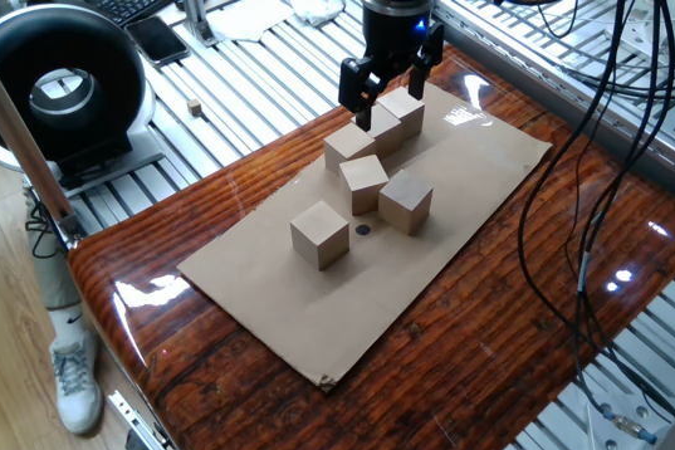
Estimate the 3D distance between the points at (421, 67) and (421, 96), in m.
0.06
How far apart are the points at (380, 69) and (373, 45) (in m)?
0.03
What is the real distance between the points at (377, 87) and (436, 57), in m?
0.10
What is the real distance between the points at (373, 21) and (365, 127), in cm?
13.8
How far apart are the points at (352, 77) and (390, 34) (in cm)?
6.2
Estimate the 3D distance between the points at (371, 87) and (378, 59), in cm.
3.6
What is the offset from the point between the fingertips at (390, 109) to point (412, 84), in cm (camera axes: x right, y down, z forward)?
3.0, -3.4, 0.9
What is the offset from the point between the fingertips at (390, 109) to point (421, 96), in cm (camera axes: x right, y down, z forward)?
4.1, -2.0, 1.0
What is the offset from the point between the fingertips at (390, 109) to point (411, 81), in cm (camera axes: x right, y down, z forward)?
2.8, -3.9, 0.7
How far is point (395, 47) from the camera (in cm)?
62.9
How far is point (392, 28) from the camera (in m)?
0.61
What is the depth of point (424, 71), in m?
0.72
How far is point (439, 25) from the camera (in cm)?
68.6
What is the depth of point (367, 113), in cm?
69.9
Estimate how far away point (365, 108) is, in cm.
69.5
